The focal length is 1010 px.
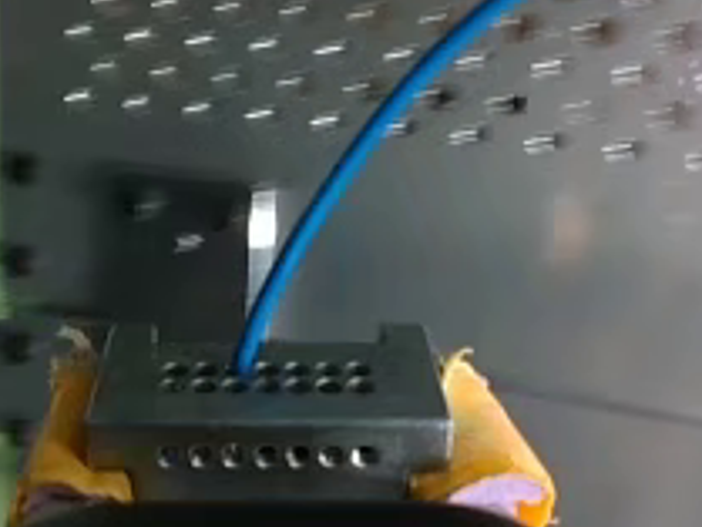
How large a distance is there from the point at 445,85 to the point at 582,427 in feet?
0.34

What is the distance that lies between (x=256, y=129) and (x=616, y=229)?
0.341 feet

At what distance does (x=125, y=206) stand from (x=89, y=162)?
19 millimetres

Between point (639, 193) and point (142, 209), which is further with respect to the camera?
point (142, 209)

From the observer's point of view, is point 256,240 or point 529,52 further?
point 256,240

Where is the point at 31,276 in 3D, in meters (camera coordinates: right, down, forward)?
(-0.104, 0.004, 0.320)

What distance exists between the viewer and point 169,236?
0.30m

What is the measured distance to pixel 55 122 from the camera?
309mm

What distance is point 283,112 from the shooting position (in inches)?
11.54

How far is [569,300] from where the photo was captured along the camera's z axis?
0.28 metres

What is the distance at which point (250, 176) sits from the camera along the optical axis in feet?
0.98

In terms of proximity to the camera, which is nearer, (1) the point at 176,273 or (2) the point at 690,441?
(2) the point at 690,441

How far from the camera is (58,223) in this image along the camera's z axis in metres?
0.31

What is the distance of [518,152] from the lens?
0.28 metres

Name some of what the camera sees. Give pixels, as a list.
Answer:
- grey connector [273,391]
- blue cable [408,82]

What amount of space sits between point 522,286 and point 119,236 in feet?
0.40

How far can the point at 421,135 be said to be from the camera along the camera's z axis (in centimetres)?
28.6

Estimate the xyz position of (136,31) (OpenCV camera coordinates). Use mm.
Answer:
(-64, -70, 299)
